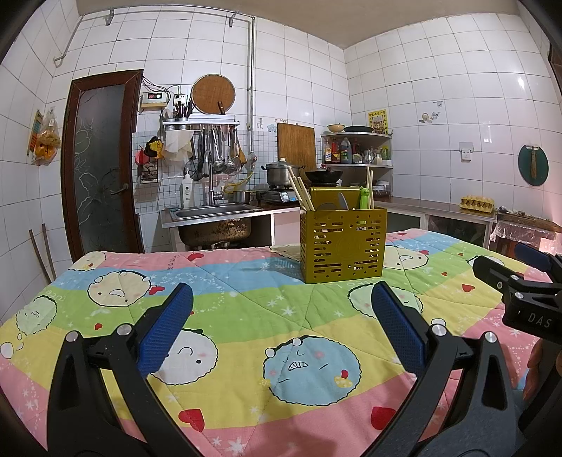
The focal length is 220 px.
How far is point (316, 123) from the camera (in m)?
2.057
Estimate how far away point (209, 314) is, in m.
0.273
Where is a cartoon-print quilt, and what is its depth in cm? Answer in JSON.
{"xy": [278, 364], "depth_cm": 18.9}
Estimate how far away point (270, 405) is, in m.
0.138
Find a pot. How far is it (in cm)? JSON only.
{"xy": [278, 170], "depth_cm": 148.5}
